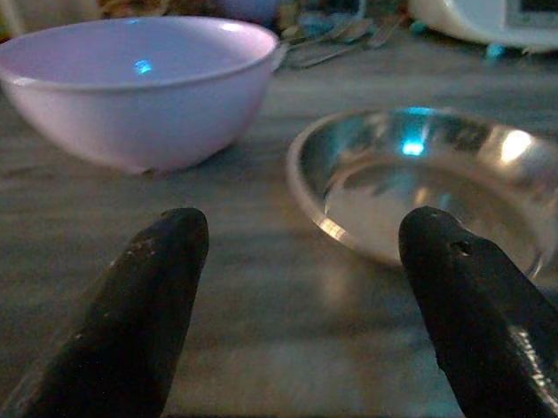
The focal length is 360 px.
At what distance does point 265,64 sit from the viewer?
0.596 feet

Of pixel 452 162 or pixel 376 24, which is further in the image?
pixel 376 24

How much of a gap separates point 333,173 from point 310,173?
0.058 ft

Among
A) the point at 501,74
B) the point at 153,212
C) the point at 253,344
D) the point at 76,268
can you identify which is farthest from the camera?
the point at 501,74

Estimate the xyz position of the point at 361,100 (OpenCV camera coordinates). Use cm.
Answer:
(6.9, -9.1, 29.9)

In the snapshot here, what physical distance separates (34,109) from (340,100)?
0.214 meters

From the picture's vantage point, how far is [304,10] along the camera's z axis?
46.8 cm

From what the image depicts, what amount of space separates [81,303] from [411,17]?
1.892ft

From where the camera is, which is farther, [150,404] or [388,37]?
[388,37]

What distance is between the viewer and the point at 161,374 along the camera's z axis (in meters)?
0.068

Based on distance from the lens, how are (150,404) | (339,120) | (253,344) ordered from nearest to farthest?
(150,404), (253,344), (339,120)

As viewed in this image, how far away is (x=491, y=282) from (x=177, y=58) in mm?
260

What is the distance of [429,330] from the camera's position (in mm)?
81

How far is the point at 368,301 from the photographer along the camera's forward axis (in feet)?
0.467

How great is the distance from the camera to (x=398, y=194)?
7.65 inches

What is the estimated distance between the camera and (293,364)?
0.123 m

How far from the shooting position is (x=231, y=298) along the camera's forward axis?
141 mm

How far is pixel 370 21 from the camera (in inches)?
18.86

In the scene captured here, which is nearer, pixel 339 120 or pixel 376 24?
pixel 339 120

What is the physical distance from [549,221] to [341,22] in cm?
40.1

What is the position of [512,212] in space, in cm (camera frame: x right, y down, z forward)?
(11.7, 0.2, 17.7)

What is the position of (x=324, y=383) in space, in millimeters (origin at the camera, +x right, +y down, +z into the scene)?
(15, 58, 118)
